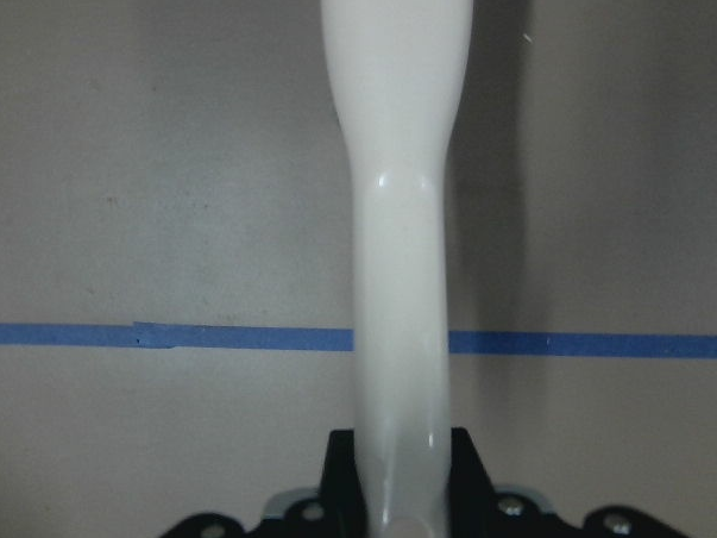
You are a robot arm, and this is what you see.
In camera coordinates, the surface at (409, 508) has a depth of 5 in.
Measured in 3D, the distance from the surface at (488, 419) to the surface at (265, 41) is 7 in.
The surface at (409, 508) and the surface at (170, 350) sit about 6 in from each other.
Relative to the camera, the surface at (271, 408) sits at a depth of 9 in.
